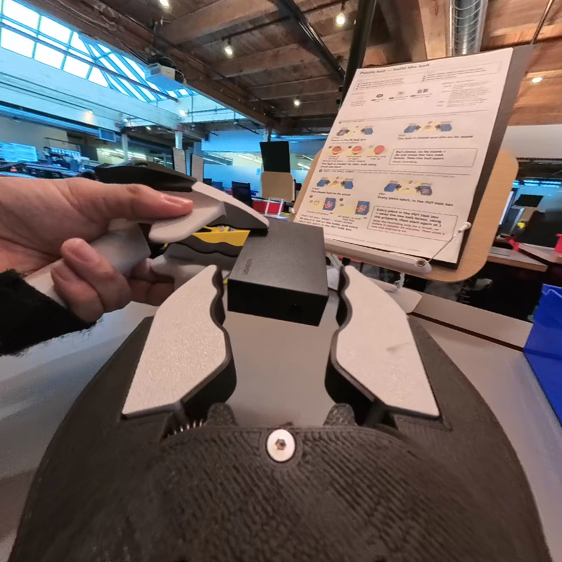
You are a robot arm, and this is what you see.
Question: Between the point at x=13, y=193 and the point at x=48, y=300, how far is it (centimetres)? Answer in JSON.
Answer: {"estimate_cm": 5.8}

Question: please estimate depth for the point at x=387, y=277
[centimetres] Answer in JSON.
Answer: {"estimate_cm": 181.6}

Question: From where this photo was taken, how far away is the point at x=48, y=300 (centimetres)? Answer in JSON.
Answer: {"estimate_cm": 12.0}

